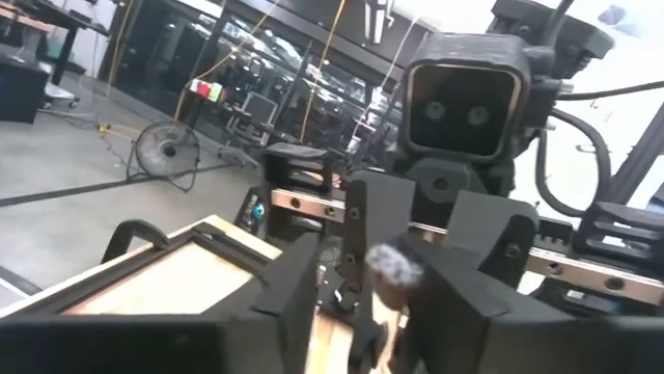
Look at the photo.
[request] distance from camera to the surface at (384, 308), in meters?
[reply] 0.10m.
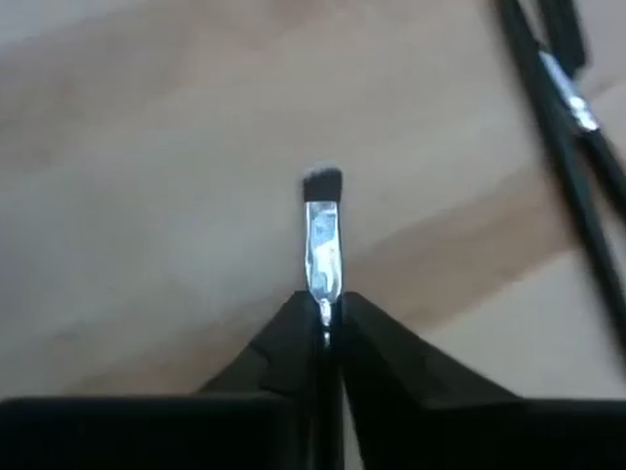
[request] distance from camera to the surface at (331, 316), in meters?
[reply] 0.10m.
